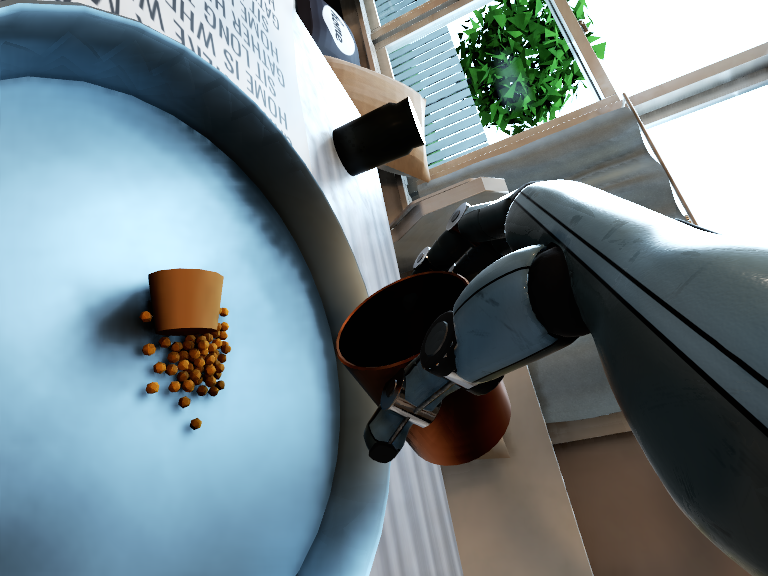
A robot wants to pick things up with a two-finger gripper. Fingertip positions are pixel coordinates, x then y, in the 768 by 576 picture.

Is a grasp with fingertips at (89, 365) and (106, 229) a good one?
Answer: No

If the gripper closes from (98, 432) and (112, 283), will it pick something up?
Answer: No

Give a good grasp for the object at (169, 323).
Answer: [[167, 373], [168, 254]]

